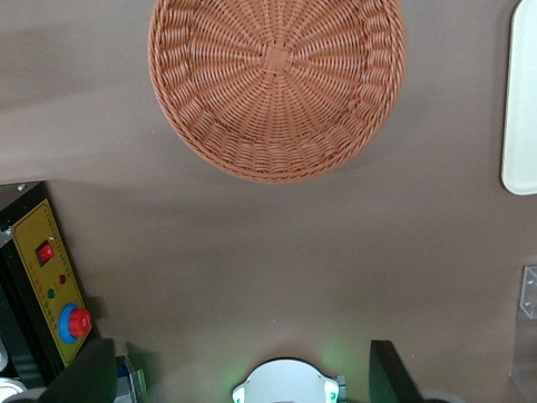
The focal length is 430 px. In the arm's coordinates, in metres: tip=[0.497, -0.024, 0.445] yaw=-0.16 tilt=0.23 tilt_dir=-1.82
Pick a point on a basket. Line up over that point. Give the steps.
Basket: pixel (279, 52)
Going straight down, the gripper lands at: (272, 120)
Offset right in the image ≈ 0.010 m
Offset up in the image ≈ 0.084 m
Image right, in the arm's axes = (cos(yaw), sin(yaw)) = (cos(-0.16), sin(-0.16)) = (0.987, -0.159)
Image up, in the arm's axes = (-sin(yaw), cos(yaw)) = (0.159, 0.987)
Move = offset right × image right + offset up × image up = 0.010 × (0.987, -0.159) + 0.084 × (0.159, 0.987) = (0.023, 0.081) m
Goal = tip + move = (0.497, -0.024) + (0.023, 0.081) = (0.520, 0.057) m
Length of the move = √(0.023² + 0.081²) = 0.084 m
Lined up before moving (within 0.02 m)? 0.084 ≥ 0.02, so no
